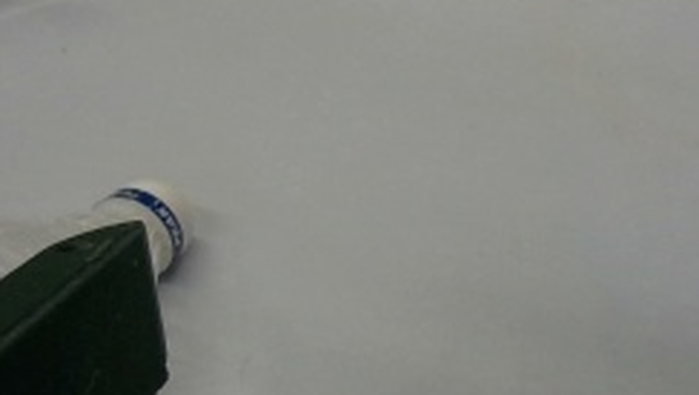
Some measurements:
<question>The spot at pixel x=24, y=50 is how far from the camera?</question>
<answer>0.353m.</answer>
<question>Going by depth from the camera, is the spot at pixel x=537, y=336 the nearer one relative to the spot at pixel x=52, y=181? (yes/no)</question>
<answer>Yes.</answer>
<question>whats closer to the camera the spot at pixel x=322, y=118 or the spot at pixel x=133, y=210</question>
<answer>The spot at pixel x=133, y=210.</answer>
<question>Measure the straight-line distance from the spot at pixel x=24, y=50 to the spot at pixel x=519, y=47.</question>
<answer>0.256m.</answer>
<question>How far from the spot at pixel x=322, y=118 is the spot at pixel x=133, y=210?</question>
<answer>0.090m.</answer>
<question>I'd like the distance from the camera to the spot at pixel x=47, y=173.</question>
<answer>0.256m.</answer>
